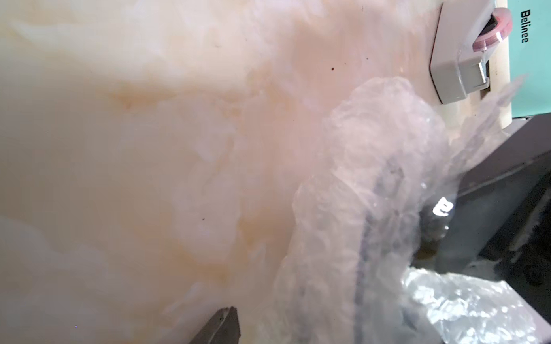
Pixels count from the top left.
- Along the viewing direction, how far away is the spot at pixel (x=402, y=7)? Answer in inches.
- roughly 8.4 in
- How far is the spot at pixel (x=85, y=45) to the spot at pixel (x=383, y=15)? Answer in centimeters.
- roughly 18.8 cm
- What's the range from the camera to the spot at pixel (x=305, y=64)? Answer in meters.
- roughly 0.133 m
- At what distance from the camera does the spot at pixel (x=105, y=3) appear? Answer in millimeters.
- roughly 82 mm
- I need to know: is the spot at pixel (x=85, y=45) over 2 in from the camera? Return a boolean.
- true
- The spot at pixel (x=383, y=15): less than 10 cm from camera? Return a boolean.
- false
